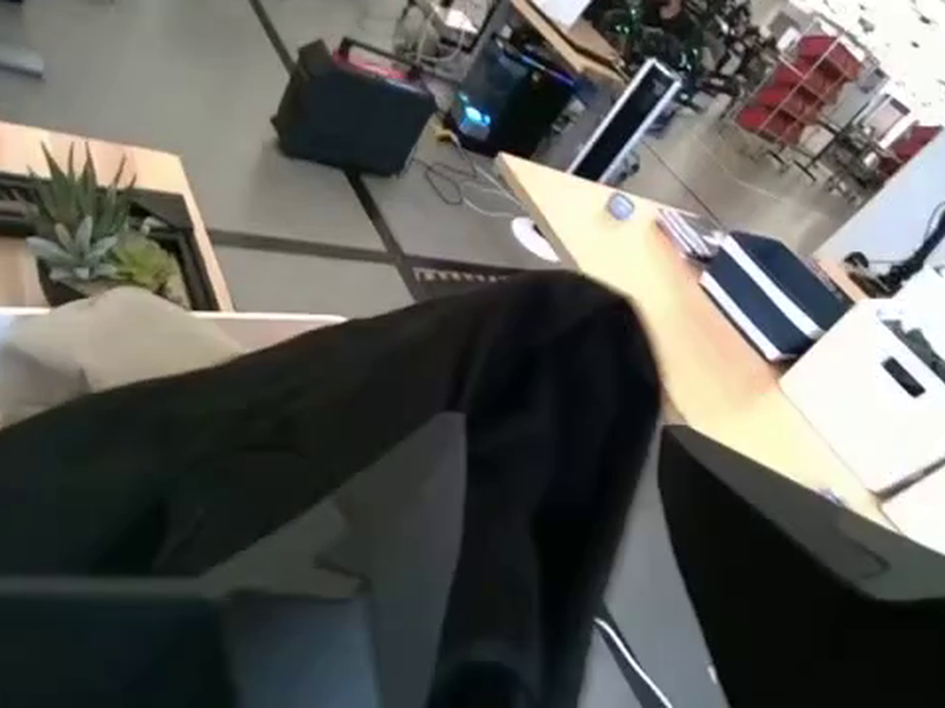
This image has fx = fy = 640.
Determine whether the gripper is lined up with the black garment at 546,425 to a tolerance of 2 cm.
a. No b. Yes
a. No
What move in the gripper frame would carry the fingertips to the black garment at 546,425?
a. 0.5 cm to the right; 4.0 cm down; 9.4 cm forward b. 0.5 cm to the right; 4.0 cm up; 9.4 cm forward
a. 0.5 cm to the right; 4.0 cm down; 9.4 cm forward
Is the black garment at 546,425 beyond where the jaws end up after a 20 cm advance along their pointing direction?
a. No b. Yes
a. No
